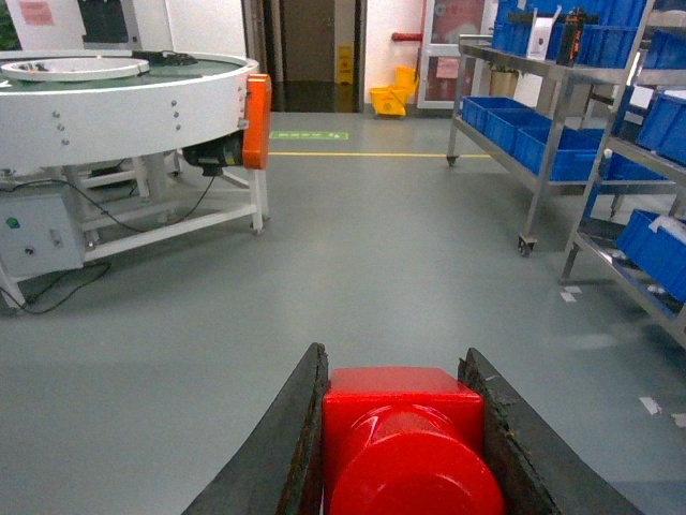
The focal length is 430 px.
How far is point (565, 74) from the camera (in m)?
1.824
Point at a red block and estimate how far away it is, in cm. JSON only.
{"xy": [403, 428], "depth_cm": 7.0}
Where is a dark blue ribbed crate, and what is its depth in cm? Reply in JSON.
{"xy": [662, 131], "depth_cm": 149.5}
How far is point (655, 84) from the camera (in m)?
1.634
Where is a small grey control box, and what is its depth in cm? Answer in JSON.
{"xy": [41, 235], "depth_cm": 164.3}
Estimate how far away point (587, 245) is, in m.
1.818
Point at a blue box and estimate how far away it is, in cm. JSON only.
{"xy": [575, 168], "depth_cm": 206.9}
